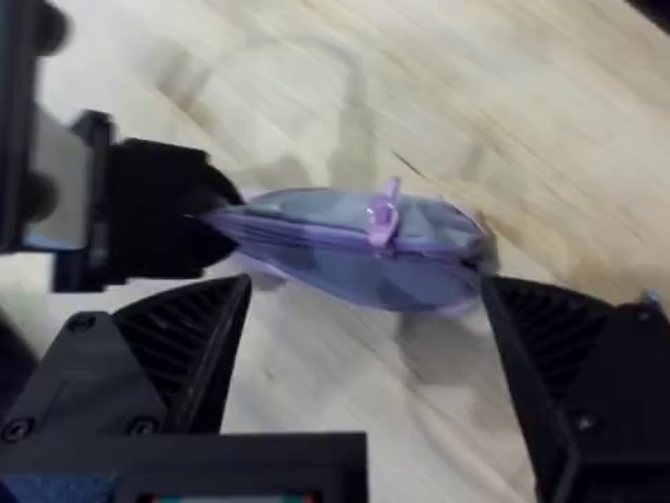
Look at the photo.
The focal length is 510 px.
Input: From the camera's point of view, is the spot at pixel [229, 260] or the bag at [341, 266] farther away?
Output: the spot at pixel [229, 260]
Input: How much more distant than the spot at pixel [258, 211] is the spot at pixel [133, 56]?
Output: 17 cm
Input: How far back from the lens is the spot at pixel [511, 245]?
Output: 37 cm
Input: Based on this photo, what's the distance between the bag at [341, 266] and the spot at pixel [133, 56]?
Output: 34 cm
Input: Determine the distance from the spot at pixel [420, 454] to the spot at pixel [627, 104].
Output: 30 cm
Input: Where along the depth axis is the spot at pixel [201, 63], counting from the camera?
Output: 48 cm
